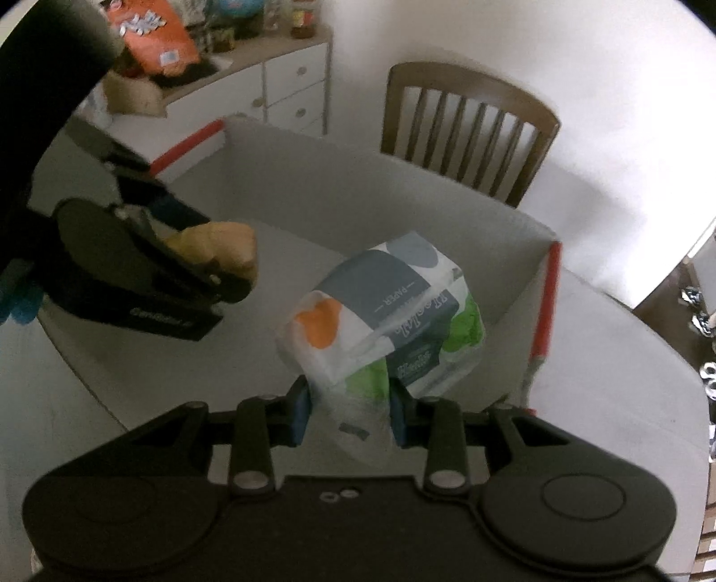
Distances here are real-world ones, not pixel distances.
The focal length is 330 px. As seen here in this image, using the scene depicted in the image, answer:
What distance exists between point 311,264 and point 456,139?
756mm

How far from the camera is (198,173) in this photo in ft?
0.733

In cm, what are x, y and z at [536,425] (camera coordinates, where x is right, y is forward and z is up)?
(5.0, 7.5, -3.2)

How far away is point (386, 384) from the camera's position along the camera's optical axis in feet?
0.429

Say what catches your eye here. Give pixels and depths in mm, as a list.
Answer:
- white table (604, 358): 281 mm
- white drawer cabinet (287, 85): 724 mm
- tissue pack (385, 314): 133 mm

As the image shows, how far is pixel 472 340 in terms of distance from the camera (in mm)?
157

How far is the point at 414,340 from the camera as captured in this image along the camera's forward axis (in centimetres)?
13.8

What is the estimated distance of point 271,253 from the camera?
295 mm

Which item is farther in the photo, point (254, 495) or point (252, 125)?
point (252, 125)

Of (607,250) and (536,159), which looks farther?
(607,250)

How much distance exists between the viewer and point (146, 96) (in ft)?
1.379

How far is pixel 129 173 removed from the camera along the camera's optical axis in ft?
0.457

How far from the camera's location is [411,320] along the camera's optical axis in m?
0.136

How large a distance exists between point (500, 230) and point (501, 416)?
161mm

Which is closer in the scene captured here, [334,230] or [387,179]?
[387,179]

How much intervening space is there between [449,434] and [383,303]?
2.74 inches

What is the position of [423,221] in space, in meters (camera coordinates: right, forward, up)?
(0.052, 0.233, 0.062)

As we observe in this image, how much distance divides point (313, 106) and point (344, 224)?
0.838 metres
